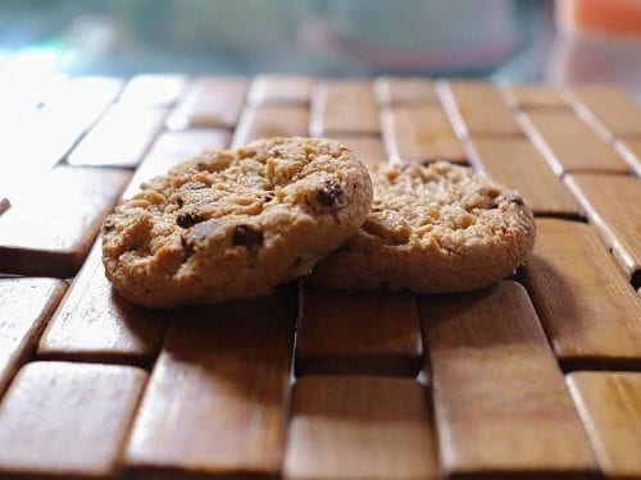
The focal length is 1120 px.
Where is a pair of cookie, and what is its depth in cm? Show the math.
Pixel: (310, 227)
Opposite edges: (103, 231), (530, 219)
Apparent size = √((530 − 103)² + (231 − 219)²) = 427 px
Actual size ≈ 8.9 cm
Depth = focal length × actual size / apparent size = 1120 × 8.9 / 427 = 23.3 cm
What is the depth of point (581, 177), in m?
0.31
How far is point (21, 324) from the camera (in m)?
0.23
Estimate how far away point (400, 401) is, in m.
0.21
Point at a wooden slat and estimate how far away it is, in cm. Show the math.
Pixel: (101, 323)
Opposite edges: (55, 312), (163, 336)
Apparent size = √((163 − 55)² + (336 − 312)²) = 111 px
Actual size ≈ 2.2 cm
Depth = focal length × actual size / apparent size = 1120 × 2.2 / 111 = 22.2 cm
